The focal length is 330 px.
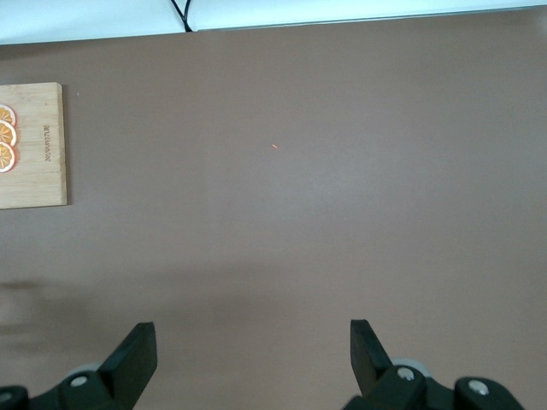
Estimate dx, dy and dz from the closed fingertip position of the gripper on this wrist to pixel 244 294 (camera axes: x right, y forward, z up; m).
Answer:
(-0.048, 0.470, -0.109)

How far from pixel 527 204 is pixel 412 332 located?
336mm

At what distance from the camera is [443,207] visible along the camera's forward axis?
0.638 m

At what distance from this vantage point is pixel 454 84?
2.119ft

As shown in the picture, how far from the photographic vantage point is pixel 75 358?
63.0 centimetres

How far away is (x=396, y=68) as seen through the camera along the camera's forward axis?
2.124 feet

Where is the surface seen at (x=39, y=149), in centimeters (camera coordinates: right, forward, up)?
(-45.2, 62.7, 10.8)

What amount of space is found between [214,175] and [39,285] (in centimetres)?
40.0

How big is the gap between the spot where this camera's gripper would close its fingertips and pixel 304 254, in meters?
0.478

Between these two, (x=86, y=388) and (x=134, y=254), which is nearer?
(x=86, y=388)

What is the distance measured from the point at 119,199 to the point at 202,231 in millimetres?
173

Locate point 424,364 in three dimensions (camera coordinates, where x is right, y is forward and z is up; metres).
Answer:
(0.285, 0.628, -0.303)

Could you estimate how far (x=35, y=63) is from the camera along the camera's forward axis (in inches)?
25.57

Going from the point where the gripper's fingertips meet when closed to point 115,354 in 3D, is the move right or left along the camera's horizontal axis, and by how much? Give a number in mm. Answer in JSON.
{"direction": "left", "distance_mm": 48}

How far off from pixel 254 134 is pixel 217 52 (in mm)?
180

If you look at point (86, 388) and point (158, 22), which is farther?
point (158, 22)

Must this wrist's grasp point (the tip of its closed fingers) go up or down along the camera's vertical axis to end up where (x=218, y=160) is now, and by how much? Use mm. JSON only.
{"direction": "up", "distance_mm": 149}

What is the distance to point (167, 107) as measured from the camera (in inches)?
25.43

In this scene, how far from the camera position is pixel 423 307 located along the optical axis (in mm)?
632

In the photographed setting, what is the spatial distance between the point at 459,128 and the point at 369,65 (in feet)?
0.706

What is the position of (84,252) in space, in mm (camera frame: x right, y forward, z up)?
(-371, 637, -89)

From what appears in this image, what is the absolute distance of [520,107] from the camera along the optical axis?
25.34 inches

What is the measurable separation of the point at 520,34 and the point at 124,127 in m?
0.803

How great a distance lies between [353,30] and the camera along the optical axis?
2.133 feet
